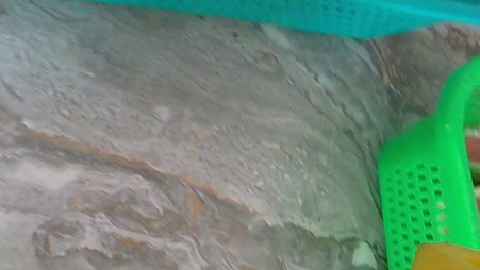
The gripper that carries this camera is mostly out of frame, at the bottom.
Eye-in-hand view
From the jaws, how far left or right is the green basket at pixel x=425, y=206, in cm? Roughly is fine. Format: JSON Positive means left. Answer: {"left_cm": -14}
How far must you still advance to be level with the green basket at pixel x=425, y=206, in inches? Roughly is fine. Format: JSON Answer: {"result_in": 5}
